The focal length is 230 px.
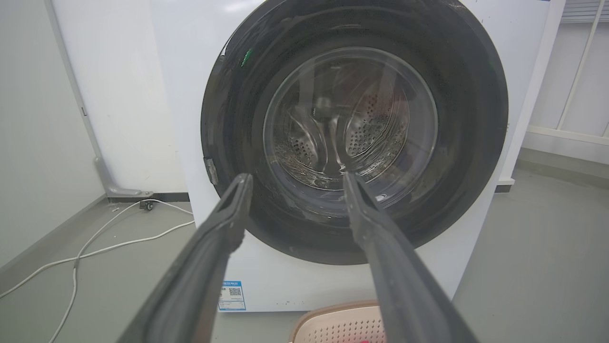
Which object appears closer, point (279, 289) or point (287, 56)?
point (287, 56)

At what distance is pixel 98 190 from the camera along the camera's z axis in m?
1.038

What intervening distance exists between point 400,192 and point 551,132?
167.1cm

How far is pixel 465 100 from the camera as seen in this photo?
0.352 meters

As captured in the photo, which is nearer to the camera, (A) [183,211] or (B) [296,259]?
(B) [296,259]

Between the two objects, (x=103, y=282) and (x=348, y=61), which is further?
(x=103, y=282)

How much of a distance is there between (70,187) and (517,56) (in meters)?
1.408

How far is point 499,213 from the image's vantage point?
3.275 feet

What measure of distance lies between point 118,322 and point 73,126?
78.8 centimetres

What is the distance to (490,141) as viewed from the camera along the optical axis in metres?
0.368

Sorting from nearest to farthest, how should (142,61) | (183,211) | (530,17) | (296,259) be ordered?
1. (530,17)
2. (296,259)
3. (142,61)
4. (183,211)

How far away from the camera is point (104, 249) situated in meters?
0.849

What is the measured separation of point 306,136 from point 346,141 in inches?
3.15

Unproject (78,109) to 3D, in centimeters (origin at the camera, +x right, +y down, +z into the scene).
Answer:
(-92.6, -23.3, 93.1)

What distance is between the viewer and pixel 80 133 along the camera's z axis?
940 millimetres

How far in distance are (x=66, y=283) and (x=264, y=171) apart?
82.1 centimetres

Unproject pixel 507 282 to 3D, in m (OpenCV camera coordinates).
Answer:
(0.629, 0.358, 0.685)

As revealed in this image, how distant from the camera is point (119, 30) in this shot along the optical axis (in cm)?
83.1

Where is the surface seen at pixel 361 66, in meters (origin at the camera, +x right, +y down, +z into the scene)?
(0.096, -0.160, 0.376)

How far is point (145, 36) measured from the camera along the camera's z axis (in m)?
0.842

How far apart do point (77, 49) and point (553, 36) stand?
187.4cm

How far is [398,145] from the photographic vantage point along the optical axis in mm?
458

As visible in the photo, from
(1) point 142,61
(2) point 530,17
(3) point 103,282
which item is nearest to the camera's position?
(2) point 530,17
